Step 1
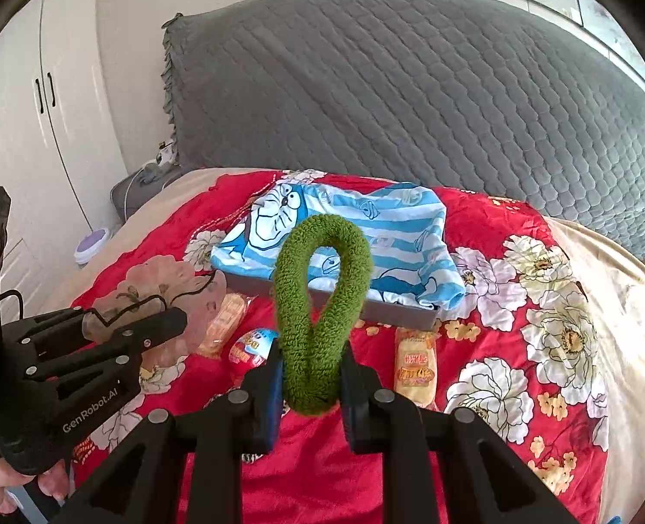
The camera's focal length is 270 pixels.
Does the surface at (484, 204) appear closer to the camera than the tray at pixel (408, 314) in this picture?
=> No
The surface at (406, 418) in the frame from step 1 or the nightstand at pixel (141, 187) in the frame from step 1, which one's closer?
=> surface at (406, 418) in the frame from step 1
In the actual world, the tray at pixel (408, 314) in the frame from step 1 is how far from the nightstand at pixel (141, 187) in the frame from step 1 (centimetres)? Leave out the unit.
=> 106.3
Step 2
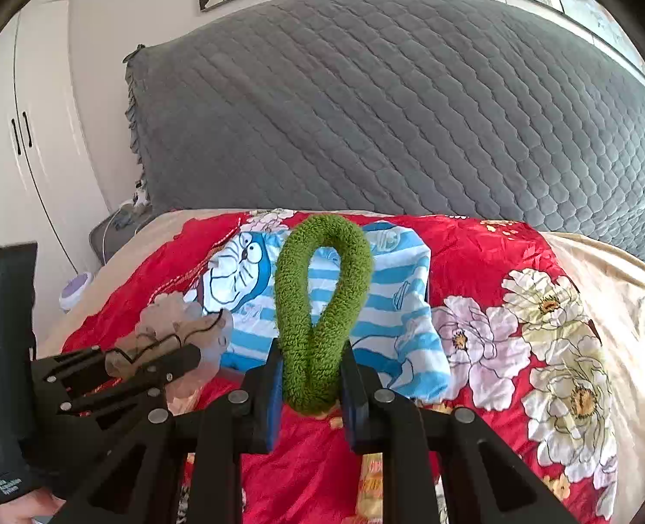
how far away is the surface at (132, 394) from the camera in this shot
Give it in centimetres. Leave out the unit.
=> 9.9
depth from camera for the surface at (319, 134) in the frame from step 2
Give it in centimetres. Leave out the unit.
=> 53.8
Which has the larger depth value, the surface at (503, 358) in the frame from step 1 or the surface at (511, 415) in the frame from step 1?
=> surface at (503, 358) in the frame from step 1
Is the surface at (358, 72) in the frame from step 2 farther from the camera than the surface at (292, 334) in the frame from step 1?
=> Yes
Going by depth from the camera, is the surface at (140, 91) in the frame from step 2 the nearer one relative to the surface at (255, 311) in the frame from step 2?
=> No
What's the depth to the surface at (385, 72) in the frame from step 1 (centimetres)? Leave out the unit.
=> 50.1
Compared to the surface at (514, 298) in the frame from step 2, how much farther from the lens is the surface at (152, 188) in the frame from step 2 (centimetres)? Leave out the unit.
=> 44.2
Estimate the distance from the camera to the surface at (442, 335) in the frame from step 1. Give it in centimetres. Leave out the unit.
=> 26.7
